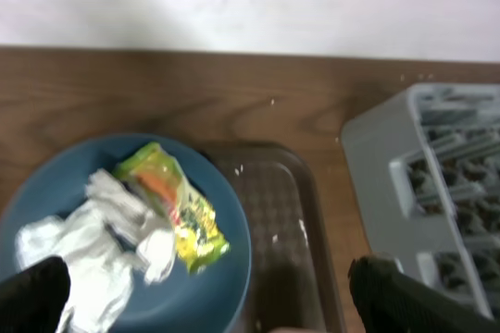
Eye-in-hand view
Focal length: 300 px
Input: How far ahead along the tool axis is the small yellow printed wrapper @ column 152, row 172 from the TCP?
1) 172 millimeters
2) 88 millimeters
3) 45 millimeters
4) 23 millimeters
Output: 1)
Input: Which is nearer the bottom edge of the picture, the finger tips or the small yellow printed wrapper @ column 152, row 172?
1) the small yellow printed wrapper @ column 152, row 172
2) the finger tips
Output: 2)
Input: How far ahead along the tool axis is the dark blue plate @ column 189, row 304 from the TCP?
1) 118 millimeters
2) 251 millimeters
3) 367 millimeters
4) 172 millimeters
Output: 1)
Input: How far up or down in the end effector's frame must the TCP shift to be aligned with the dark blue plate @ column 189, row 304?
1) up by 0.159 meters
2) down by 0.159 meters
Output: 2)
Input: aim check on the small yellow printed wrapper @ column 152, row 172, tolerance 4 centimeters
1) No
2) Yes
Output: 1)
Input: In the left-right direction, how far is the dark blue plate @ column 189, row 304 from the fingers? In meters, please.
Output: Left by 0.017 meters.
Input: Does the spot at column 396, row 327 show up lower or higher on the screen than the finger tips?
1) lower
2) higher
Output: 1)
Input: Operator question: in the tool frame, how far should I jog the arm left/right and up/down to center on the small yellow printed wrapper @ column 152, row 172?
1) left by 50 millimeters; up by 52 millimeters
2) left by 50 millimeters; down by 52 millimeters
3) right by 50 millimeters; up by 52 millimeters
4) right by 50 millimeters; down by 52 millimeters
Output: 2)
